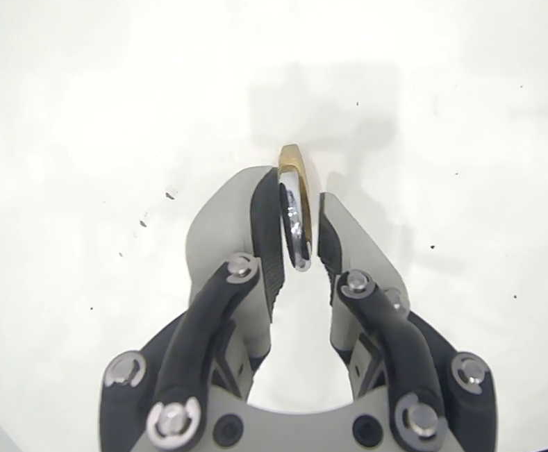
In camera coordinates, the spot at column 443, row 309 has a depth of 19 centimetres.
The camera sees the spot at column 457, row 325 at a depth of 19 centimetres.
In the real scene, the spot at column 91, row 170 and the spot at column 44, row 330 are separated by 12 centimetres, point to point.
The spot at column 91, row 170 is farther from the camera than the spot at column 301, row 216 by 7 centimetres.
The picture puts the spot at column 44, row 330 at a depth of 23 centimetres.
In the real scene, the spot at column 457, row 325 and the spot at column 360, row 30 are separated by 17 centimetres, point to point.
The z-distance from the camera to the spot at column 360, row 30 is 14 centimetres.
